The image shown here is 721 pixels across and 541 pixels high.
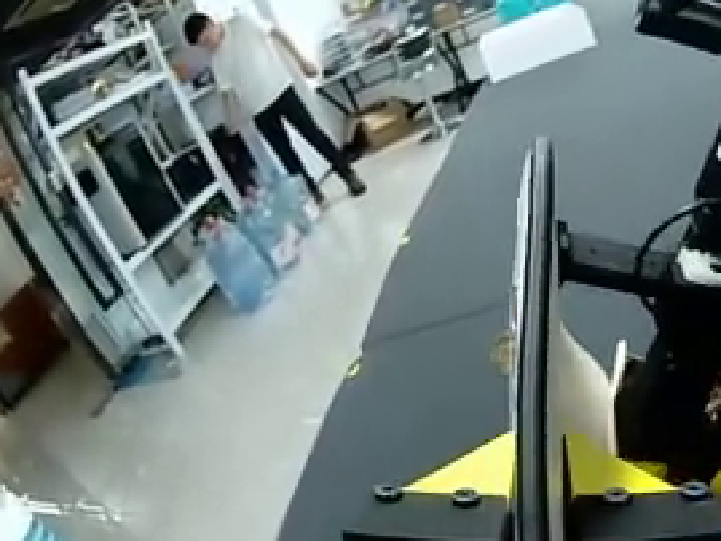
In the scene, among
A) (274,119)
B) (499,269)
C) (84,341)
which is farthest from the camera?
(274,119)

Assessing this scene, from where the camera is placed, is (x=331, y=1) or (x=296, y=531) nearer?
(x=296, y=531)

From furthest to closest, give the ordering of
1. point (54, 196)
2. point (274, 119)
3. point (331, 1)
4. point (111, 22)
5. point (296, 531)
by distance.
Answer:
point (331, 1) → point (274, 119) → point (111, 22) → point (54, 196) → point (296, 531)

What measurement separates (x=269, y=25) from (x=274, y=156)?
1129mm

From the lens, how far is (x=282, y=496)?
5.936 feet

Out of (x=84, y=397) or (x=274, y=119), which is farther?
(x=274, y=119)

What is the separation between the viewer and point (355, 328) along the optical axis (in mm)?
2589

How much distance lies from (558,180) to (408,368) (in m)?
0.349

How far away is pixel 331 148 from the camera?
4.710 meters

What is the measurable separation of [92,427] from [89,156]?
1.610m

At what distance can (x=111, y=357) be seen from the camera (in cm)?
334.9

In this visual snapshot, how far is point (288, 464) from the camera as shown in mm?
1955

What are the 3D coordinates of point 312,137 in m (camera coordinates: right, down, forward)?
(-0.429, -1.073, 4.622)

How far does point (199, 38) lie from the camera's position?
416.0 cm

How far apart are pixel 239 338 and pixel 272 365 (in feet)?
1.790

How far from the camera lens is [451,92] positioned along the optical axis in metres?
5.581

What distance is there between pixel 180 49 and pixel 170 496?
11.683 ft

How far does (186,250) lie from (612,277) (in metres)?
4.110

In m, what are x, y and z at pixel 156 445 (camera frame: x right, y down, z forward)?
(-1.058, 0.848, 2.611)

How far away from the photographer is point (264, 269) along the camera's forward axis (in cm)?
347.3

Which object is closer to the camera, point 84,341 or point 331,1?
point 84,341

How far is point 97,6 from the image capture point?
14.466 ft

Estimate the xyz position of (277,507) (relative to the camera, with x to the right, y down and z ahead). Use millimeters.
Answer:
(-318, 774, 1774)
